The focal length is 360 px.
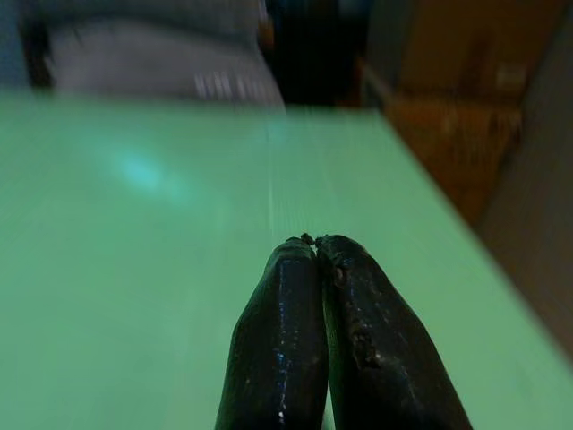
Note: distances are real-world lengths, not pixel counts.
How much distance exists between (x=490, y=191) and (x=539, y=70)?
28.3 centimetres

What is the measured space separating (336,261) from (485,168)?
2.999ft

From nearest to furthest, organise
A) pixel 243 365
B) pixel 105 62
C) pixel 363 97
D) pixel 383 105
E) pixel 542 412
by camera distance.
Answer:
pixel 243 365 < pixel 542 412 < pixel 105 62 < pixel 383 105 < pixel 363 97

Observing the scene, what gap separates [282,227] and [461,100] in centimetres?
75.7

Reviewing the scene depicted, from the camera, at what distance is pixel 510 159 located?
2.760 ft

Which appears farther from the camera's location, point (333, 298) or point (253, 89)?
point (253, 89)

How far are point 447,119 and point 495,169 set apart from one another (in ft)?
0.602

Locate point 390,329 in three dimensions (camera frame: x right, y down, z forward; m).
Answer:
(0.018, 0.020, 0.062)

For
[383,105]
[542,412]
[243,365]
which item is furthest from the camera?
[383,105]

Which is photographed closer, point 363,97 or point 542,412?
point 542,412

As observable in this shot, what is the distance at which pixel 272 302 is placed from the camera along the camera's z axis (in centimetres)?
6.6

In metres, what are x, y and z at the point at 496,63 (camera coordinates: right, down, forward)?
(0.461, -0.323, 0.787)

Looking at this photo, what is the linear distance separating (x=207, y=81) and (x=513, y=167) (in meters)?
0.706

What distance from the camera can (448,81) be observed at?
805 millimetres

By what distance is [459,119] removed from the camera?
80.3 centimetres

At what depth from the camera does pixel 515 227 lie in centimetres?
81.4

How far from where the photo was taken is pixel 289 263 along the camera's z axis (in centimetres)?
7.5

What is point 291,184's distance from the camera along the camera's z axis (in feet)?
0.878

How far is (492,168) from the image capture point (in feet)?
2.807

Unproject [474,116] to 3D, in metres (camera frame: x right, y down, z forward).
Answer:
(0.420, -0.208, 0.799)

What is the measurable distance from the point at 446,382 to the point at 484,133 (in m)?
0.891

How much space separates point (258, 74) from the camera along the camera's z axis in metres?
0.705

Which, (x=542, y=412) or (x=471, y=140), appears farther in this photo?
(x=471, y=140)
